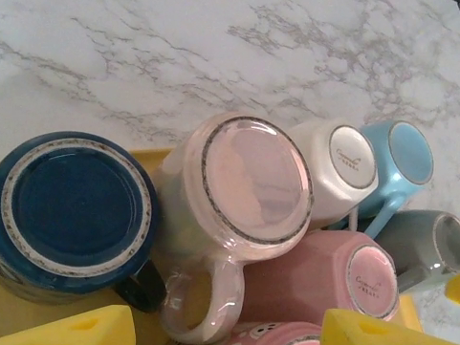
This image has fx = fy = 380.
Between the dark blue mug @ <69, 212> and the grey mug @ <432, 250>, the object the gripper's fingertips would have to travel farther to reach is the grey mug.
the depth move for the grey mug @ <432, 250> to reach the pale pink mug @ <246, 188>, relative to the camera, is closer
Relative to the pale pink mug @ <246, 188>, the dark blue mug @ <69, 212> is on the left in the image.
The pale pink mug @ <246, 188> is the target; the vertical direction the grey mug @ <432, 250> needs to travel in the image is up.
